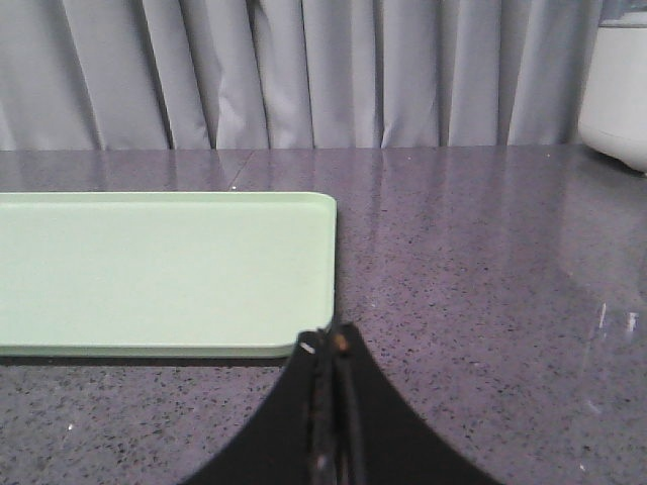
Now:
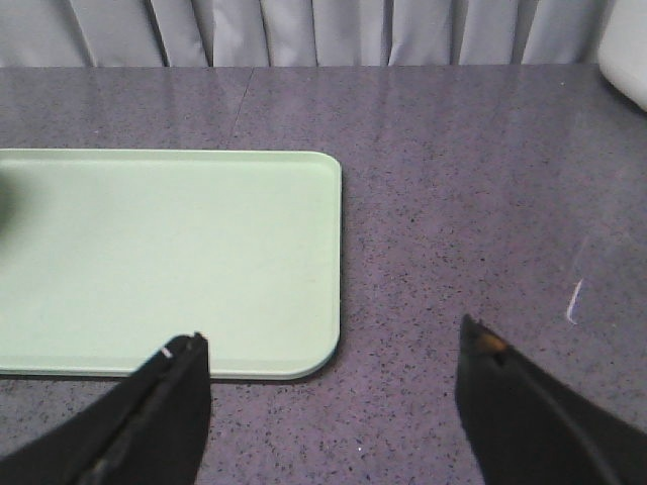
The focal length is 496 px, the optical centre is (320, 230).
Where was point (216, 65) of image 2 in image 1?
[219, 147]
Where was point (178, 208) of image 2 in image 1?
[168, 234]
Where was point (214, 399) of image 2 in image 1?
[189, 379]
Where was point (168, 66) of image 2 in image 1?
[173, 148]
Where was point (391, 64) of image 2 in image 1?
[384, 145]
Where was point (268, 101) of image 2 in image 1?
[266, 168]
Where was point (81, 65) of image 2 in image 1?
[90, 148]
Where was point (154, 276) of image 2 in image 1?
[134, 281]
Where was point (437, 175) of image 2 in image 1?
[433, 212]
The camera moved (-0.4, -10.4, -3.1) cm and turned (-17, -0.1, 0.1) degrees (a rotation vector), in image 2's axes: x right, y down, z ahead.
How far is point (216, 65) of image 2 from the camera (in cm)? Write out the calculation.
Match in image 1: (219, 147)
Lens distortion: small
With the camera's turn undone = (219, 147) rotated by (17, 0.1, -0.1) degrees = (209, -17)
Shift in y = -17 − 65 = -82 px
Pixels from centre = -17 − 230 = -247 px
Depth = (focal length × move down − pixels from centre × move ahead) / shift = (496 × (-10.4) − (-247) × (-3.1)) / (-82) = (-5158.4 − 765.7) / (-82) = -5924.1 / (-82) = 72.2 cm
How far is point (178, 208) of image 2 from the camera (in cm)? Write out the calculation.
Match in image 1: (168, 234)
Lens distortion: small
With the camera's turn undone = (168, 234) rotated by (17, 0.1, -0.1) degrees = (162, 83)
Shift in y = 83 − 208 = -125 px
Pixels from centre = 83 − 230 = -147 px
Depth = (focal length × move down − pixels from centre × move ahead) / shift = (496 × (-10.4) − (-147) × (-3.1)) / (-125) = (-5158.4 − 455.7) / (-125) = -5614.1 / (-125) = 44.9 cm
